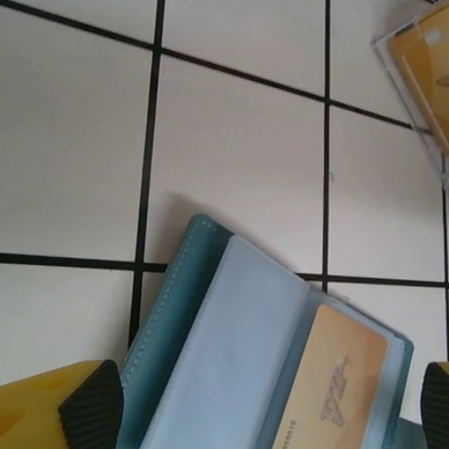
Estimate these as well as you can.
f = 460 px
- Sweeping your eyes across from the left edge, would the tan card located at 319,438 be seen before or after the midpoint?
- After.
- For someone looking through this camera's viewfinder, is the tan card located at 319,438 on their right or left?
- Right.
